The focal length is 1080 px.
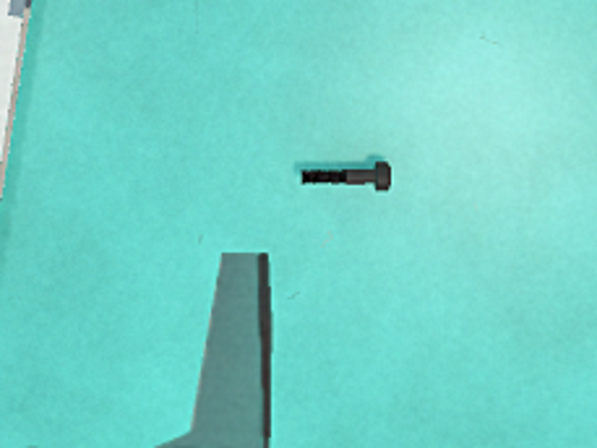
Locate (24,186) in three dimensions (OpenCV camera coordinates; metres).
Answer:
(-0.089, -0.012, 0.347)

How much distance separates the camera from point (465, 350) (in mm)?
382

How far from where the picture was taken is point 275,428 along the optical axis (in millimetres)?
388

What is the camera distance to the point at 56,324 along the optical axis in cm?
36.6

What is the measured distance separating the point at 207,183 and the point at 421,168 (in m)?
0.07

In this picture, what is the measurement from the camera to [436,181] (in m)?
0.36

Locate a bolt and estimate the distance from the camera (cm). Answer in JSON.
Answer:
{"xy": [350, 175], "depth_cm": 34.8}

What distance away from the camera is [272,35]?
336 millimetres

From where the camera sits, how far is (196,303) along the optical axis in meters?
0.37

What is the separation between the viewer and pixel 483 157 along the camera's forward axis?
0.36 m

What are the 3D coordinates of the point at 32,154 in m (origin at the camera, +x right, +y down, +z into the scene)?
(-0.086, -0.022, 0.343)

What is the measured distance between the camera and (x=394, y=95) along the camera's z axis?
1.135ft
